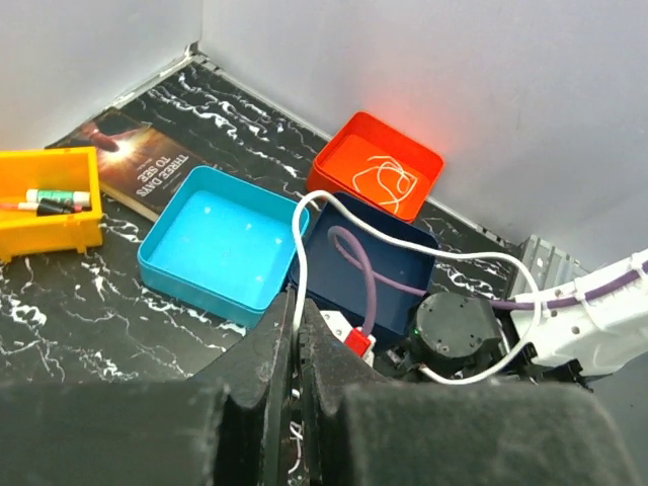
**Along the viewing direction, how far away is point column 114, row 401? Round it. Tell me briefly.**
3 cm, roughly.

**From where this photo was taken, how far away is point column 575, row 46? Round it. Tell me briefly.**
That's 58 cm.

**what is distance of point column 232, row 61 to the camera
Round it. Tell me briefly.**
Roughly 84 cm from the viewpoint.

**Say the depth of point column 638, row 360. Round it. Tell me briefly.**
Maybe 72 cm.

